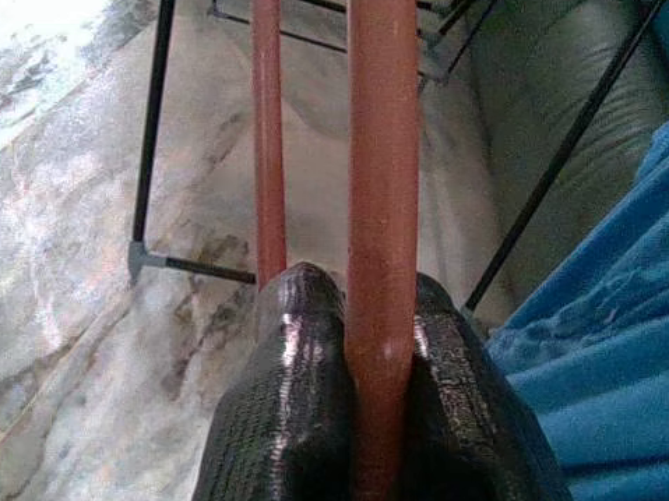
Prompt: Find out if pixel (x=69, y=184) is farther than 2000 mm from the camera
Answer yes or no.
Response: No.

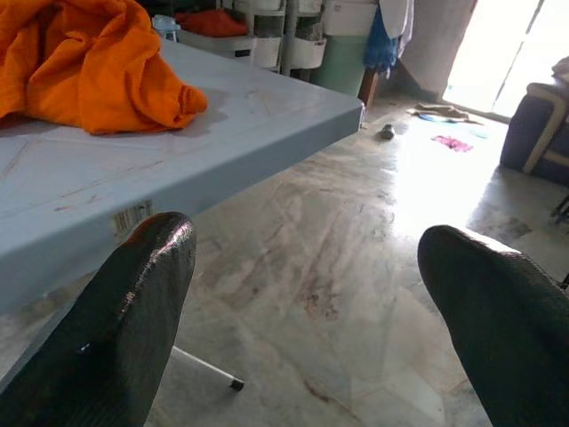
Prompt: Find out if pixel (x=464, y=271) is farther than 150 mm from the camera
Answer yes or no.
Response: No.

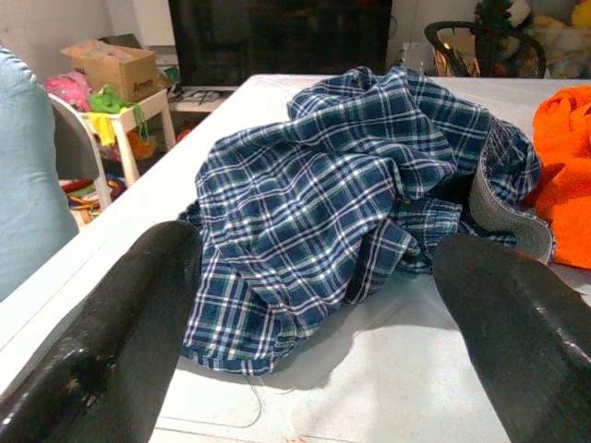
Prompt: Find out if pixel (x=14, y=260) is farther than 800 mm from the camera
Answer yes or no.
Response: No.

